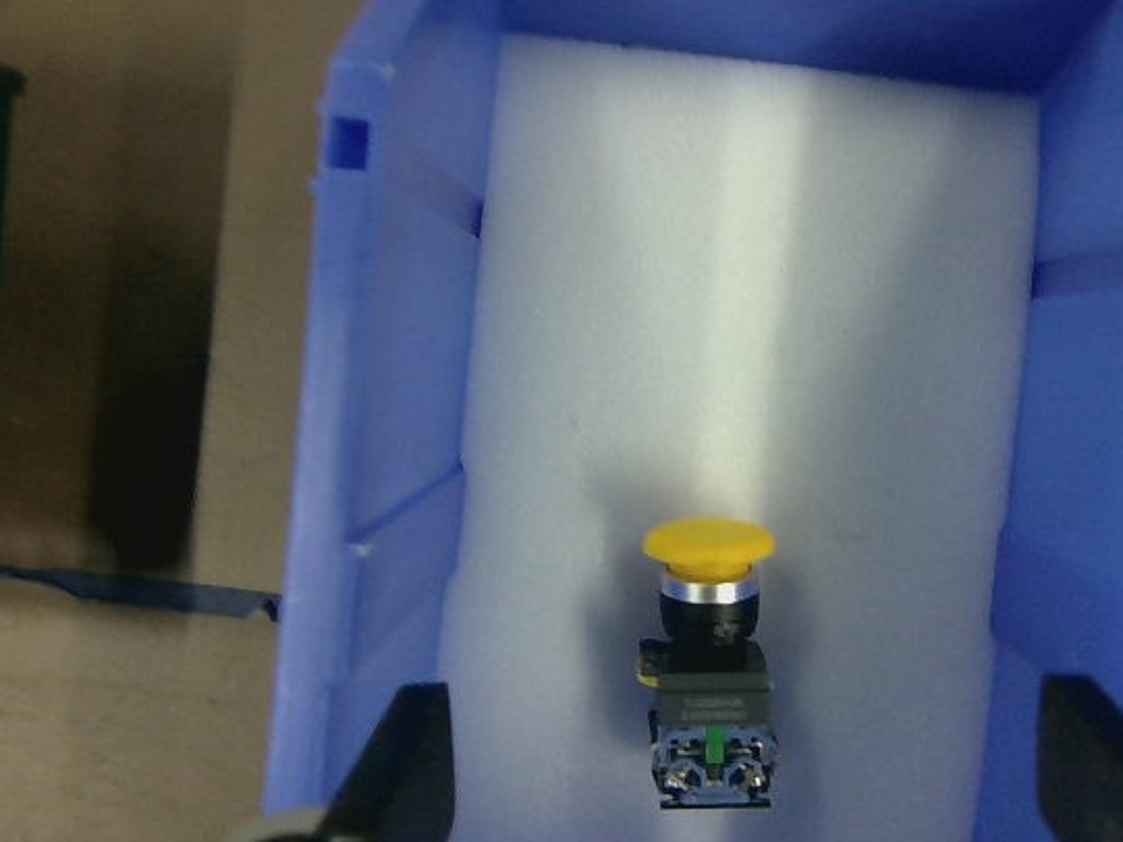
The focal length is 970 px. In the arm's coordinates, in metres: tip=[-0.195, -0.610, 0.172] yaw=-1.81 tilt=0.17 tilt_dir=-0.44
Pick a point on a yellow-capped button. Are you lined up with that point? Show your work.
Yellow-capped button: at (702, 550)
Going straight down, the gripper lands at: (698, 575)
Offset right in the picture ≈ 0.001 m
Offset up in the picture ≈ 0.008 m
Picture right, in the arm's axes = (cos(yaw), sin(yaw)) = (cos(-1.81), sin(-1.81)) = (-0.237, -0.972)
Picture up, in the arm's axes = (-sin(yaw), cos(yaw)) = (0.972, -0.237)
Move = offset right · picture right + offset up · picture up = 0.001 · (-0.237, -0.972) + 0.008 · (0.972, -0.237) = (0.008, -0.003) m
New position = tip + move = (-0.195, -0.610) + (0.008, -0.003) = (-0.187, -0.613) m
Distance to move = √(0.008² + (-0.003)²) = 0.009 m
Lined up (within 0.02 m)? 0.009 < 0.02, so yes
